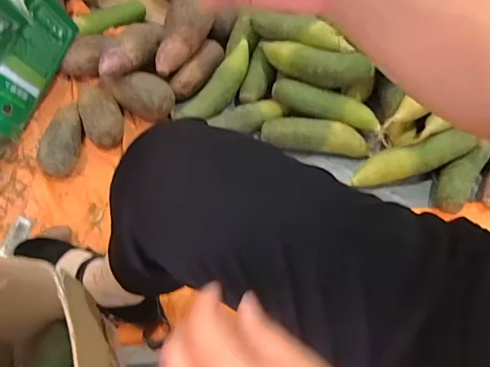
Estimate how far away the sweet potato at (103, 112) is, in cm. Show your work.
Edge pixels: (91, 84), (110, 149)
Physical span ≈ 12.7 cm
Apparent span = √((110 − 91)² + (149 − 84)²) = 68 px
Focal length ≈ 430 px
Depth = focal length × physical span / apparent span = 430 × 12.7 / 68 = 80.3 cm
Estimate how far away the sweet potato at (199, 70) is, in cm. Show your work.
Edge pixels: (221, 45), (174, 95)
Physical span ≈ 13.0 cm
Apparent span = √((221 − 174)² + (95 − 45)²) = 69 px
Depth = focal length × physical span / apparent span = 430 × 13.0 / 69 = 81.0 cm
